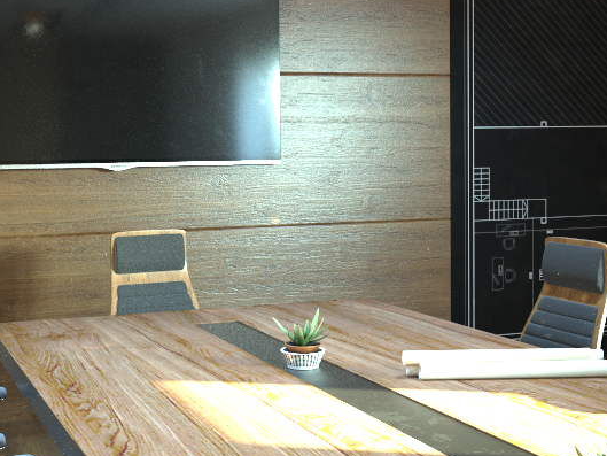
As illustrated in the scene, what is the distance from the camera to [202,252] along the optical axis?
20.0 ft

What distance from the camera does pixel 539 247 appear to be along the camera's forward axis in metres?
7.19

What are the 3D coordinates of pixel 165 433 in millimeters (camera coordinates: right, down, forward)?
(-353, 525, 2596)

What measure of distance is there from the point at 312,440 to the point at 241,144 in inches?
145

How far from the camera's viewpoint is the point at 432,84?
665cm

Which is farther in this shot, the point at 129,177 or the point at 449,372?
the point at 129,177

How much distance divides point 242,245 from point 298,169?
1.94ft

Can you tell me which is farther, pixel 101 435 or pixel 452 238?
pixel 452 238

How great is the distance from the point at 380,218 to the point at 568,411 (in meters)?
3.77

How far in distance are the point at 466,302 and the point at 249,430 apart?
4.52 m

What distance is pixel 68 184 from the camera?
18.8 ft

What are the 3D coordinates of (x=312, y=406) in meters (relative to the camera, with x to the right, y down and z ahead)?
(0.02, 0.50, 2.88)

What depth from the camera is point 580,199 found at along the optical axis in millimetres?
7302

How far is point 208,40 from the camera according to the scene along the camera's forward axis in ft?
19.5

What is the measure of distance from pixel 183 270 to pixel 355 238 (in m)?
1.68

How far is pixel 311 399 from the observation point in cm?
296

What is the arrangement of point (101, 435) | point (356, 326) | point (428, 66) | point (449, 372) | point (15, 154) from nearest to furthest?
point (101, 435) → point (449, 372) → point (356, 326) → point (15, 154) → point (428, 66)

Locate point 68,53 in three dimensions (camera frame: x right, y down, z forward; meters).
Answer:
(-1.32, -0.98, 5.60)

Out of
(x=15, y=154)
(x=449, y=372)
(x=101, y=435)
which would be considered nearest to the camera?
(x=101, y=435)

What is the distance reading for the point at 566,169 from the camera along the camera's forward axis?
7237 mm

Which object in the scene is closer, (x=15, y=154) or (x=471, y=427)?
(x=471, y=427)

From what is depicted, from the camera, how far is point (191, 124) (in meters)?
5.93

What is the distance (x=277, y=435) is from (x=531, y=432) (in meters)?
0.64
